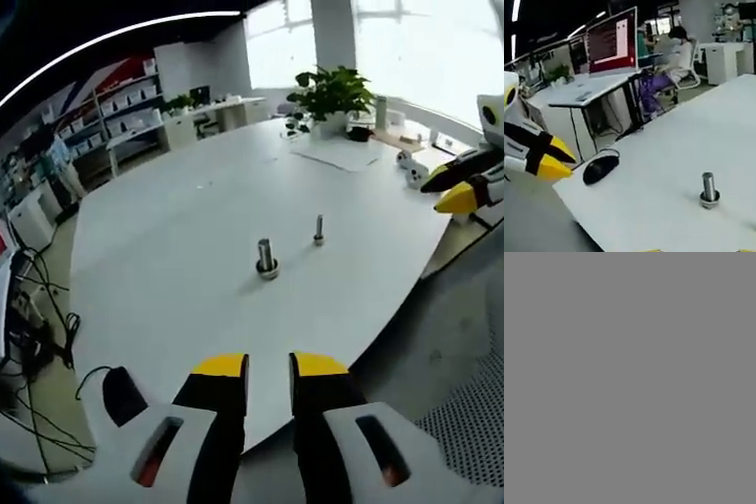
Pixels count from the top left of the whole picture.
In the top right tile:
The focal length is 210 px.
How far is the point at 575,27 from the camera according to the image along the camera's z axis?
5393mm

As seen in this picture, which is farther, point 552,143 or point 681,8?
point 681,8

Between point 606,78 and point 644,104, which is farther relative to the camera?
point 644,104

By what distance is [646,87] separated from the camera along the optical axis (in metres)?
2.373

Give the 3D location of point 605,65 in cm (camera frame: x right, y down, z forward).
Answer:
(-12.0, -26.5, 88.9)

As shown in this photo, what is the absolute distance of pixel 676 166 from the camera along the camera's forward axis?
1.545 ft

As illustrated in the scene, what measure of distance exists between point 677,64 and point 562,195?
7.340 ft

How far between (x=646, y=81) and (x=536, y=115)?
1392mm

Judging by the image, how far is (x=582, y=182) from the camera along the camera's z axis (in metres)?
0.537

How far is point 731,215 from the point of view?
297mm

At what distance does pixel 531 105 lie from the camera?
8.726 feet

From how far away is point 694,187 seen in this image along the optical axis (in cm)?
39.0

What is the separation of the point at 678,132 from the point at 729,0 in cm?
611.7

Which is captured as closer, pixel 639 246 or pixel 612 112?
pixel 639 246

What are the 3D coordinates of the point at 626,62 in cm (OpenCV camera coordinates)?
(-2.3, -24.1, 77.1)

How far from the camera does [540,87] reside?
4.080 meters

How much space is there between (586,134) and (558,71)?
1646mm

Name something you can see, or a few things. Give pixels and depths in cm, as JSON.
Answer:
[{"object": "black mouse", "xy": [599, 167], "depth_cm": 53.8}, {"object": "stud", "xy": [709, 190], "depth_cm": 31.8}]
